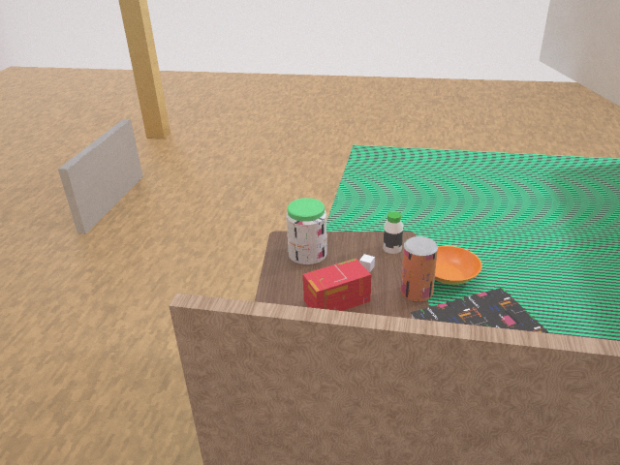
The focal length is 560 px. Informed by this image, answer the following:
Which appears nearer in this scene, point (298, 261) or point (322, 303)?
point (322, 303)

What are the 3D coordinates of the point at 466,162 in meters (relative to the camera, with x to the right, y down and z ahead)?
(0.469, -0.211, 1.679)

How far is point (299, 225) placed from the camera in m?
1.199

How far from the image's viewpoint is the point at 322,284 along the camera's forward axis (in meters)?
1.085

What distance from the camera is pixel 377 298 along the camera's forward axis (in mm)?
1152

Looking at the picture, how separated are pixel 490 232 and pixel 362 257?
1.132 feet

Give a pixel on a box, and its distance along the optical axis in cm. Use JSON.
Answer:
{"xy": [337, 286], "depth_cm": 108.3}

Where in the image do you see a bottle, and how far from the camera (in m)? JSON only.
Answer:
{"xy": [393, 232], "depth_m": 1.256}

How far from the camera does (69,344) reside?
7.921 feet

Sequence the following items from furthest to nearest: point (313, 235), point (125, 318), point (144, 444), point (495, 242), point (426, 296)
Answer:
point (125, 318)
point (144, 444)
point (495, 242)
point (313, 235)
point (426, 296)

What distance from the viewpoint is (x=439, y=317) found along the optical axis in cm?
105.2

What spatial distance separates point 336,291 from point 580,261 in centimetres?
57.1

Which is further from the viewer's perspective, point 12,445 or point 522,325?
point 12,445

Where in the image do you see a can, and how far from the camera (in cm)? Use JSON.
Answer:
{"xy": [418, 268], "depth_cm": 108.9}

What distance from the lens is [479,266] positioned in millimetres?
1187

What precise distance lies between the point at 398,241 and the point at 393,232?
1.12 inches

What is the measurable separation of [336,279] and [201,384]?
0.518m

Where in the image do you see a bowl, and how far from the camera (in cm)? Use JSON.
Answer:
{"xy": [456, 265], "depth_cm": 123.2}

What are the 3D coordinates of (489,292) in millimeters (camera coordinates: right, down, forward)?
(356, 118, 1110)

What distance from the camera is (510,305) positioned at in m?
1.073

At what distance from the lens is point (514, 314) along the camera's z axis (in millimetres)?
1052
